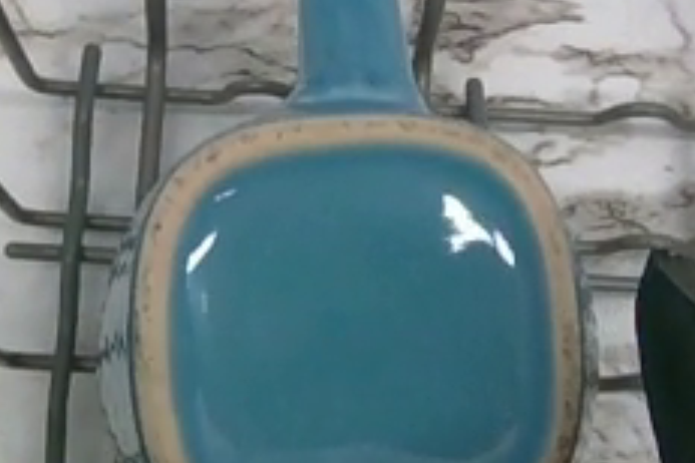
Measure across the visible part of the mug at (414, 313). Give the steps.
Physical span ≈ 5.4 cm
Opposite edges: (169, 175), (583, 408)
Span in the image = √((583 − 169)² + (408 − 175)²) = 475 px
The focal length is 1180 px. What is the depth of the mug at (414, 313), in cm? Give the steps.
Depth = focal length × physical span ÷ span in the image = 1180 × 5.4 ÷ 475 = 13.4 cm
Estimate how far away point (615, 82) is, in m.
0.272
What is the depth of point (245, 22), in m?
0.271
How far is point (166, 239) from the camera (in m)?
0.134
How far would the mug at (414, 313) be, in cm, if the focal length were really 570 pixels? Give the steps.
Depth = focal length × physical span ÷ span in the image = 570 × 5.4 ÷ 475 = 6.5 cm
